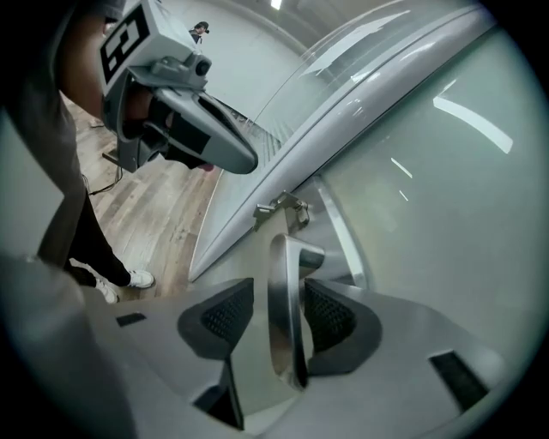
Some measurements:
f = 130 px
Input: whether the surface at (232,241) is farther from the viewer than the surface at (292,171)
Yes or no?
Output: Yes.
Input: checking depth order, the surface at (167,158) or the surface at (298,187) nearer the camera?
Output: surface at (167,158)
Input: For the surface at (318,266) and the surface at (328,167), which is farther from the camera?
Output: surface at (328,167)
